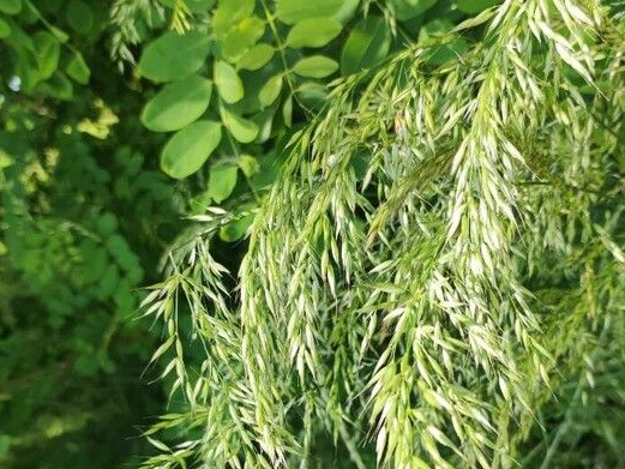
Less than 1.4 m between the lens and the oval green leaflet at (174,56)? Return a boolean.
true
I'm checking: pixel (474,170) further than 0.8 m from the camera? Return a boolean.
false
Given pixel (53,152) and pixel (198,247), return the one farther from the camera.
pixel (53,152)
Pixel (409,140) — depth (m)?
0.541 m
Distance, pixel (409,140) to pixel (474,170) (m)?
0.048 m
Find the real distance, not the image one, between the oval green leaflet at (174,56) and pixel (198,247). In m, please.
0.116 m
